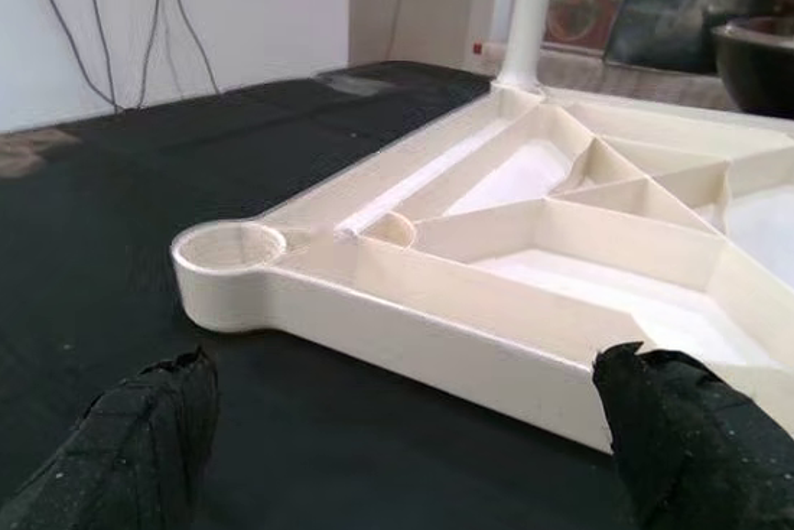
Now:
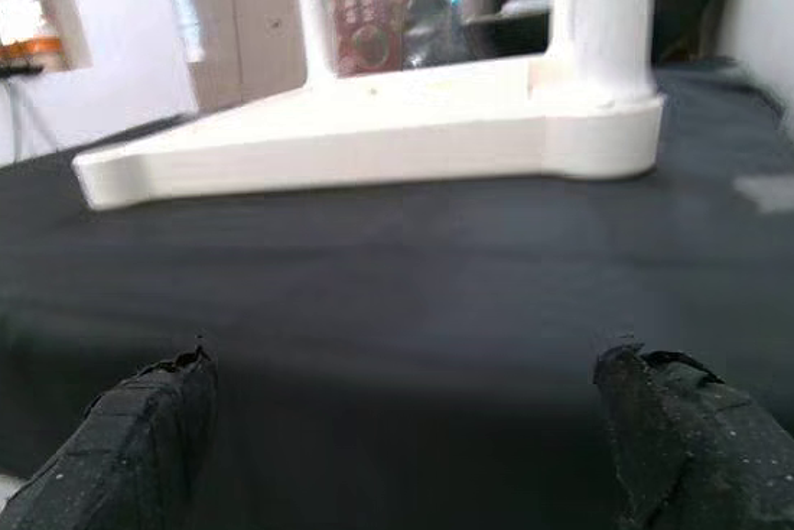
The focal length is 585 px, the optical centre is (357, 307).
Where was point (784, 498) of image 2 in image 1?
on the gripper
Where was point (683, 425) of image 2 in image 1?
on the gripper
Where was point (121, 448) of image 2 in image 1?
on the gripper
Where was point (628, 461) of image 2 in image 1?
on the gripper
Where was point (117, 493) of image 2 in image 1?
on the gripper
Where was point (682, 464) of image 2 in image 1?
on the gripper
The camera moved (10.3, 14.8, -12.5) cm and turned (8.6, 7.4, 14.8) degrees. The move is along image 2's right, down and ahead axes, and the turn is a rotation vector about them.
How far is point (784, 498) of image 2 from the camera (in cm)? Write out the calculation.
Match in image 1: it moves with the camera, so can't triangulate
Estimated depth ~ 6.1 cm
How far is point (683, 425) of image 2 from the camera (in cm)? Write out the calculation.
Match in image 1: it moves with the camera, so can't triangulate
Estimated depth ~ 7.5 cm
